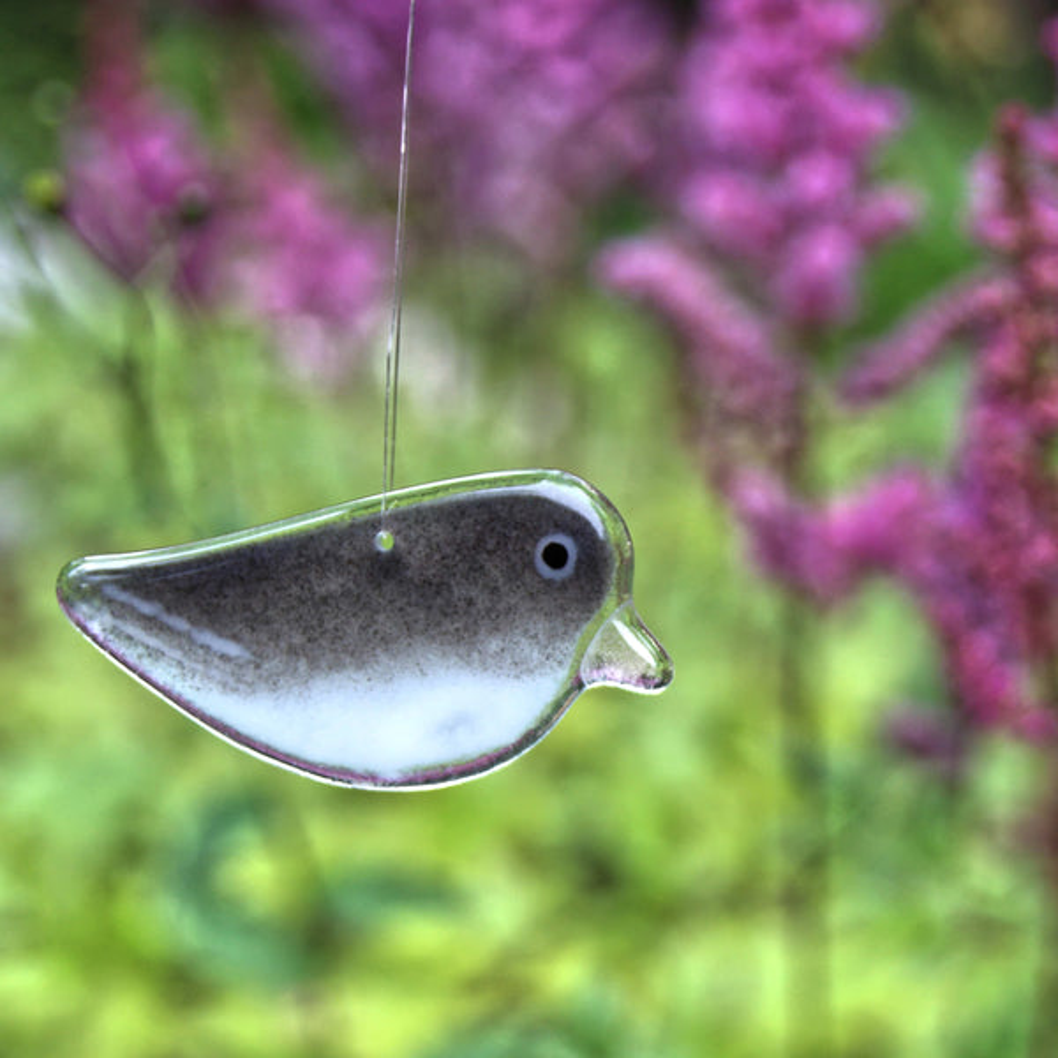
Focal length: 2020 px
Q: depth of the glass bird ornament
A: Approx. 348 mm.
Q: Tell me the distance from the camera to point <455, 501>.
A: Approx. 338 mm.
Q: Depth of point <147, 607> from the viewer?
A: Approx. 346 mm.
Q: How far back from the lens is point <237, 598>?
A: Approx. 348 mm.
